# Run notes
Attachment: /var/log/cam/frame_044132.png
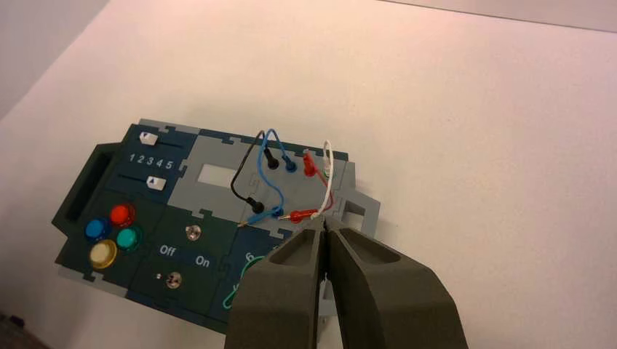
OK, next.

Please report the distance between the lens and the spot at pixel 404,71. Somewhere near 0.494m.
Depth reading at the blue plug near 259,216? The blue plug near 259,216 sits about 0.328m away.
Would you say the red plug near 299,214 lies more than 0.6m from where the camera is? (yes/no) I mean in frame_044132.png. No.
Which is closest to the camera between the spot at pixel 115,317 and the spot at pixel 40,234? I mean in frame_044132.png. That would be the spot at pixel 115,317.
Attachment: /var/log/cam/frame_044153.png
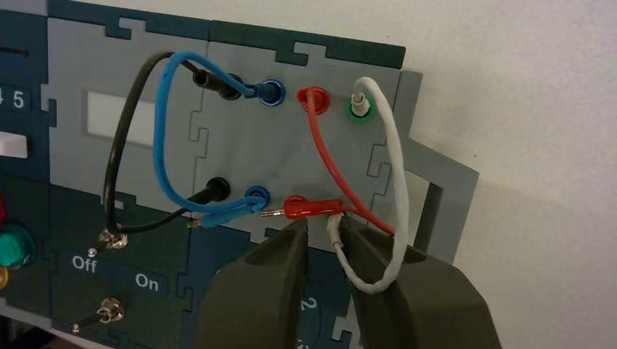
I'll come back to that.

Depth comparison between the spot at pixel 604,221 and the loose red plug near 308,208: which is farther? Looks like the spot at pixel 604,221.
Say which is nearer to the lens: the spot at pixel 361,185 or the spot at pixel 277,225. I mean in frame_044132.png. The nearer one is the spot at pixel 277,225.
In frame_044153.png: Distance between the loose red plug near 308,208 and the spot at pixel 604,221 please My estimate is 0.219m.
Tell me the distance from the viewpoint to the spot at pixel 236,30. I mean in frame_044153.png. About 0.155m from the camera.
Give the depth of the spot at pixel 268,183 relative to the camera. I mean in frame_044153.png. The camera is 0.166m from the spot at pixel 268,183.
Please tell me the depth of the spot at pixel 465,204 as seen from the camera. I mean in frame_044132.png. Close to 0.395m.
